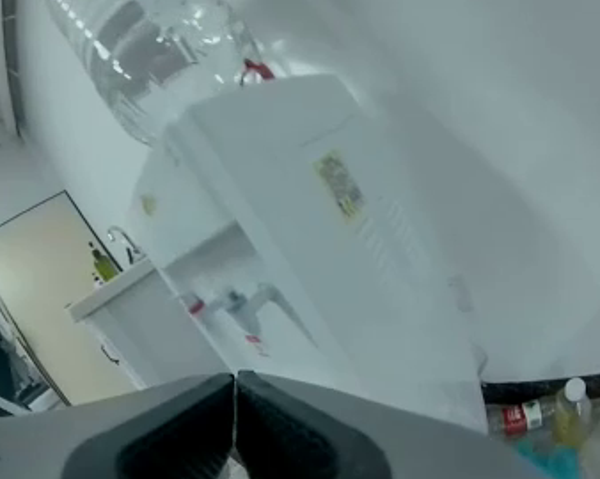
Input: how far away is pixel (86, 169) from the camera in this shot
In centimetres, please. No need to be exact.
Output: It's 118 cm away.
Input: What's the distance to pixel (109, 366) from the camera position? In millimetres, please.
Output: 1409 mm or so.
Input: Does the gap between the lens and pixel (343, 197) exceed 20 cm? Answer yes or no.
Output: yes
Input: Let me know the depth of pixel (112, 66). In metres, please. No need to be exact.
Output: It's 0.26 m away.
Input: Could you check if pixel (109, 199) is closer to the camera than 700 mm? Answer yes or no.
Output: no
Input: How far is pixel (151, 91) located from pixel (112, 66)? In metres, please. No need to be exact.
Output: Just about 0.07 m.
